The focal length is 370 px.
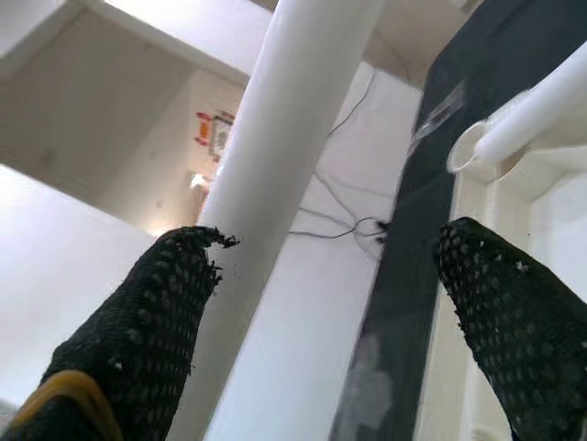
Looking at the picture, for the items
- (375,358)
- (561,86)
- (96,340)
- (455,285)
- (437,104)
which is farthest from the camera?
(437,104)

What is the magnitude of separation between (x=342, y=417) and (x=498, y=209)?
301 mm

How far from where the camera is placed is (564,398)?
0.195 ft

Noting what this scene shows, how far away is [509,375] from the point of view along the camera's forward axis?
0.226 feet

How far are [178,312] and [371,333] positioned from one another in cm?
43.1

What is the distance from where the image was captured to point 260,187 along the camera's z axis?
4.06 inches

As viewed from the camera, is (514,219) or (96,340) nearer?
(96,340)

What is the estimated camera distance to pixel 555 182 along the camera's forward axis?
10.36 inches

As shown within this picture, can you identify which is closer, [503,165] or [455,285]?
[455,285]

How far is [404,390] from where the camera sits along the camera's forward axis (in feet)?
1.135

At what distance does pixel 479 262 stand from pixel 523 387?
2.6 centimetres

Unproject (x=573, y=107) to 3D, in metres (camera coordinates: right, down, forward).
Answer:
(0.177, -0.069, 0.235)

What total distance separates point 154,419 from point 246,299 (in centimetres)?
4.6

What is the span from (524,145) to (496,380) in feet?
0.821

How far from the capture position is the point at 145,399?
0.060m

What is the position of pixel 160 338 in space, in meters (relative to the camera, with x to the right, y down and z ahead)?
(-0.023, 0.021, 0.065)

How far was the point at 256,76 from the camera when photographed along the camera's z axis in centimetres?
11.0

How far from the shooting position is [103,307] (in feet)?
0.217

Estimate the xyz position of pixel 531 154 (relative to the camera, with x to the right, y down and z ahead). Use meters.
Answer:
(0.171, -0.045, 0.266)

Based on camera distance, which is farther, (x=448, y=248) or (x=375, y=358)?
(x=375, y=358)

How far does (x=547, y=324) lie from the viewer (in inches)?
2.50

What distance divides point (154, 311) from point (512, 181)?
0.297m

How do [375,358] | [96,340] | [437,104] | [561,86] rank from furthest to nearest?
[437,104] > [375,358] > [561,86] > [96,340]
